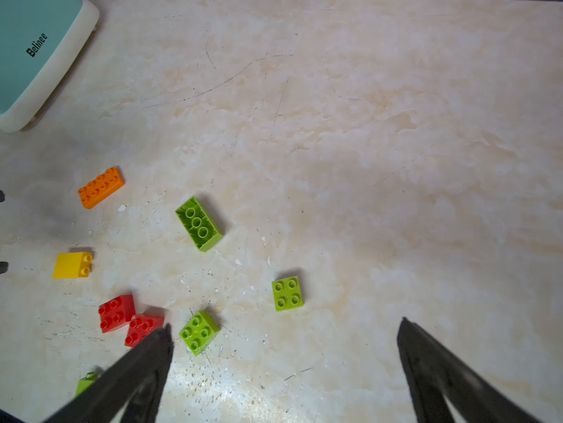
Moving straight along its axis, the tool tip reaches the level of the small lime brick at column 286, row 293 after 0.139 m.
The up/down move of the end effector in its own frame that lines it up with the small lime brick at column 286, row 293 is 0.121 m down.
